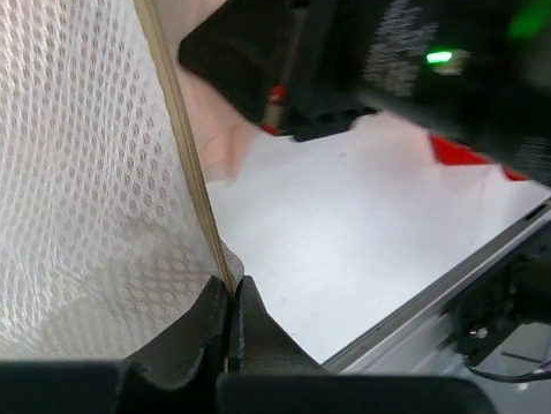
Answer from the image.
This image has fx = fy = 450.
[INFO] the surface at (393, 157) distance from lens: 14.7 inches
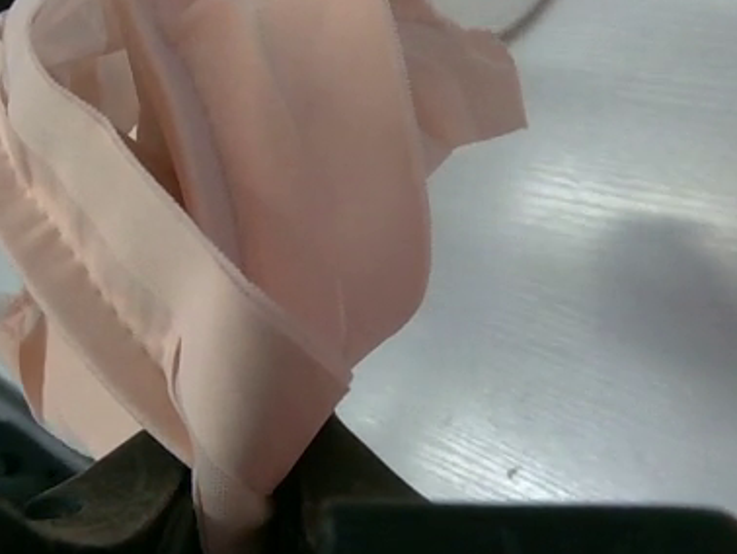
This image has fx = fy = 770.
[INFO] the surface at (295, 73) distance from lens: 3.7 inches
